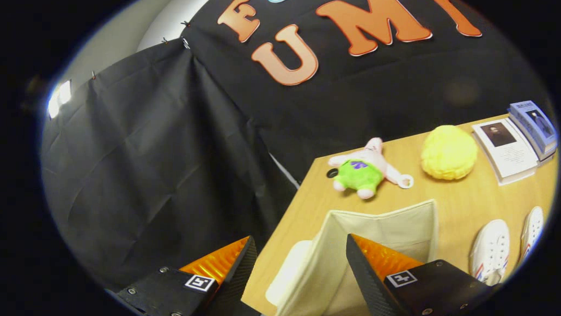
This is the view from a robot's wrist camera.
Next, the distance between the spot at <346, 140> and the fuzzy yellow ball at <449, 151>.
[a] 0.28 m
[b] 0.56 m
=> [b] 0.56 m
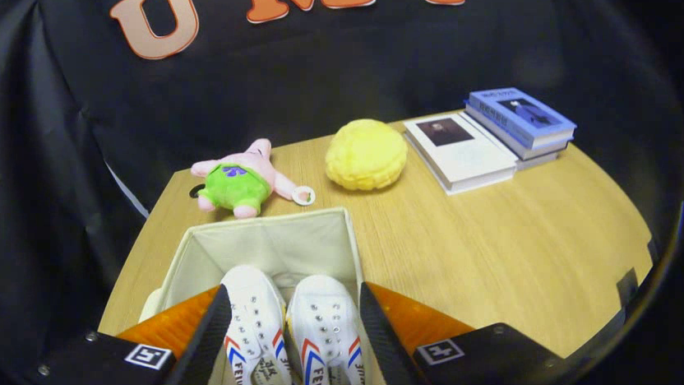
Next, the distance between the open storage box at <271, 241> and the spot at <134, 62>.
[a] 0.50 m
[b] 0.80 m
=> [b] 0.80 m
